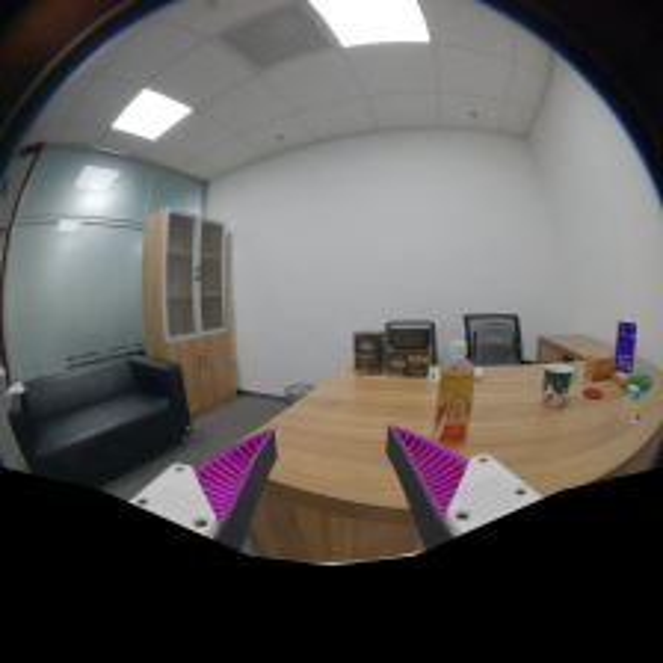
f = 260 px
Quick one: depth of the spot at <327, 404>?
0.65 meters.
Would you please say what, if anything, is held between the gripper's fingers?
Nothing is held between the gripper's fingers.
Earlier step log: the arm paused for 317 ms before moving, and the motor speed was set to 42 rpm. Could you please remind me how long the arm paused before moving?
The arm paused for 317 ms before moving.
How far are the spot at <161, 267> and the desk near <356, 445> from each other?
1.95 meters.
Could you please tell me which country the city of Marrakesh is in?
Morocco
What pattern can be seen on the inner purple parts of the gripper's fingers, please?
The purple parts have a pattern of parallel ridges.
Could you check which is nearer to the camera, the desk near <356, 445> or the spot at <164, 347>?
The desk near <356, 445>.
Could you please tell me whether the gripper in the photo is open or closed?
The gripper is open.
